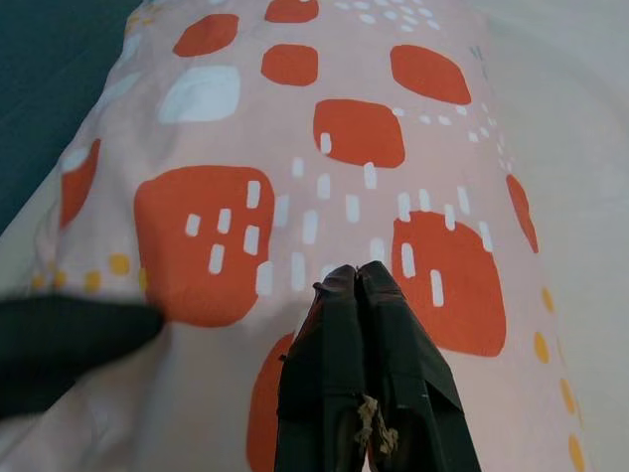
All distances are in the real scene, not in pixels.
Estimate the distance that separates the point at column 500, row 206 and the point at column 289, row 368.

Approximately 177 mm.

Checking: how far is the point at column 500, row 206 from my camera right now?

I'd say 211 mm.

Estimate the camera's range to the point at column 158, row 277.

I'd estimate 164 mm.

